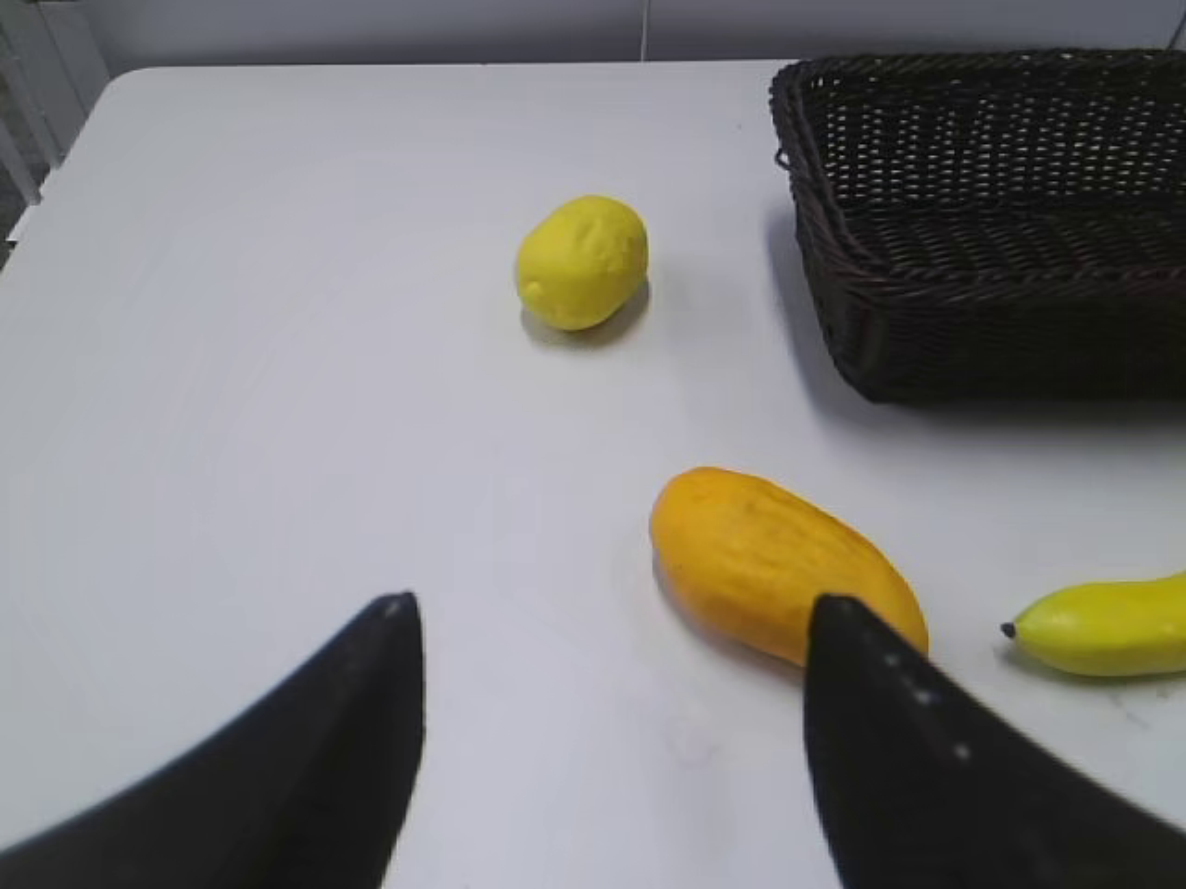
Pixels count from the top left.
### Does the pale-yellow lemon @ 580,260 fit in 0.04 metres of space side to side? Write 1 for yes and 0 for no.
0

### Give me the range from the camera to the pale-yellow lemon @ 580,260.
440 millimetres

